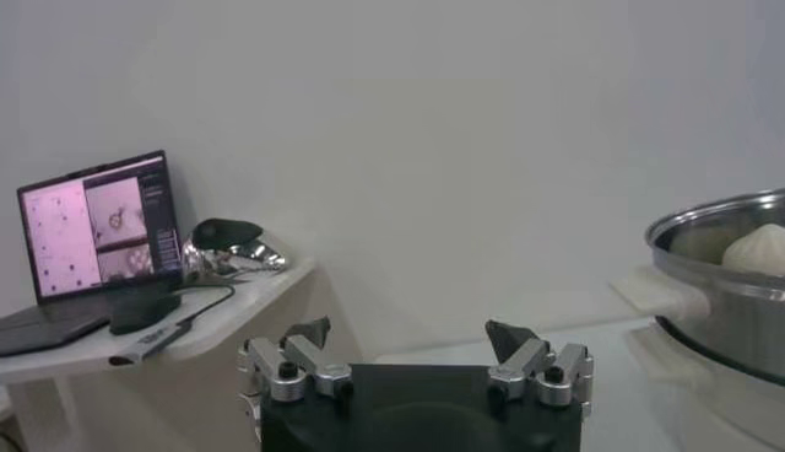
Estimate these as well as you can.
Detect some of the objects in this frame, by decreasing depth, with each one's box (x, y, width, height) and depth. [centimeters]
black laptop: [0, 151, 182, 205], 79.7 cm
black plastic object: [191, 219, 71, 32], 69.8 cm
black computer mouse: [109, 295, 73, 40], 52.6 cm
silver steamer pot: [645, 189, 140, 197], 27.0 cm

